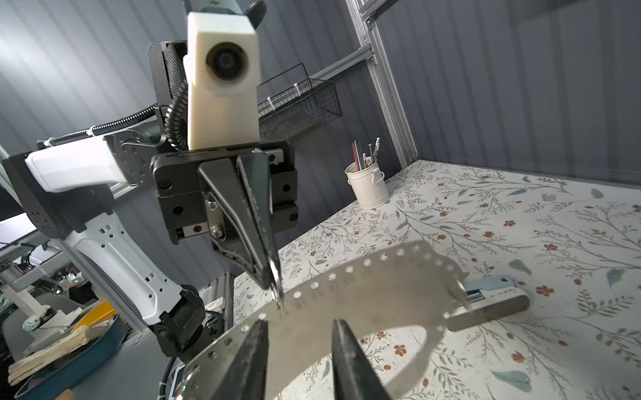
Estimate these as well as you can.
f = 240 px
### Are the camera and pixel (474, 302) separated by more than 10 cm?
yes

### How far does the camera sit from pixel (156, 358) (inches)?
Approximately 22 in.

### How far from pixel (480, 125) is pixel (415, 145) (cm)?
I'd say 25 cm.

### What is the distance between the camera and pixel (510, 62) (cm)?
I'd estimate 50 cm.

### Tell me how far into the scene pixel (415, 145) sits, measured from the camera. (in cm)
Pixel (415, 145) sits about 87 cm away.

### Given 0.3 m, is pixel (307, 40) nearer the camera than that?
no

